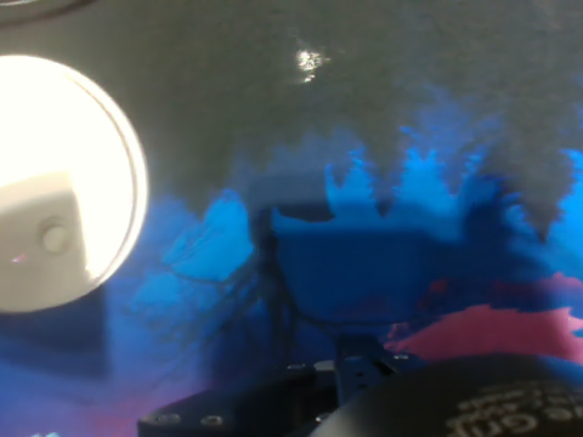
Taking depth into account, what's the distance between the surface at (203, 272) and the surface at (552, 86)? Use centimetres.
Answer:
21.8
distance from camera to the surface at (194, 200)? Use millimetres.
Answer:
315
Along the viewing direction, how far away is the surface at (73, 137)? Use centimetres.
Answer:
28.8
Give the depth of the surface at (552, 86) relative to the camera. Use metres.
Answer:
0.303
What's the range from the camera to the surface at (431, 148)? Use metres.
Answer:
0.309
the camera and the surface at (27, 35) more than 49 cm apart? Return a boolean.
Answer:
false
